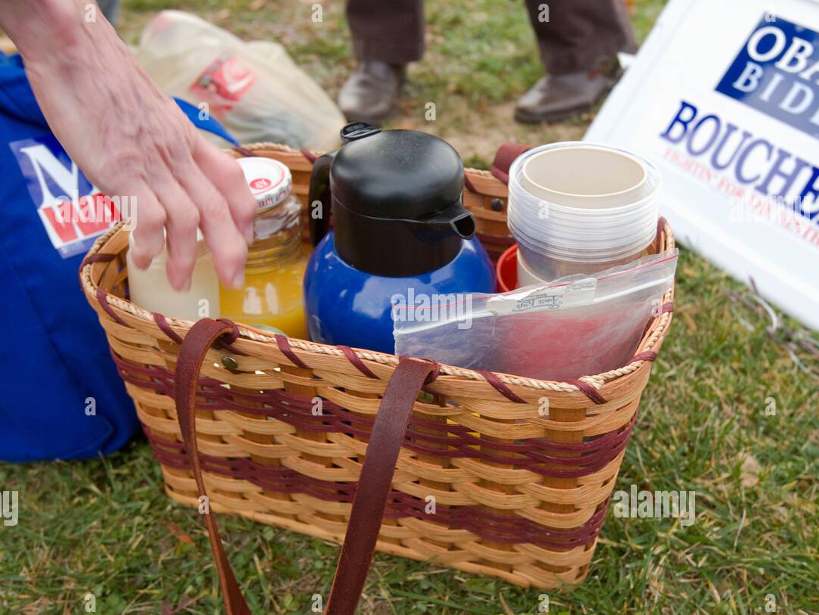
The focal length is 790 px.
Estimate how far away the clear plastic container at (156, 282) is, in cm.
96.5
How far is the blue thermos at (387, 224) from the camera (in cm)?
86.5
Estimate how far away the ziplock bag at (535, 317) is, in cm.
83.9
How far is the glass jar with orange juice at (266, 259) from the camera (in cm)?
101.3
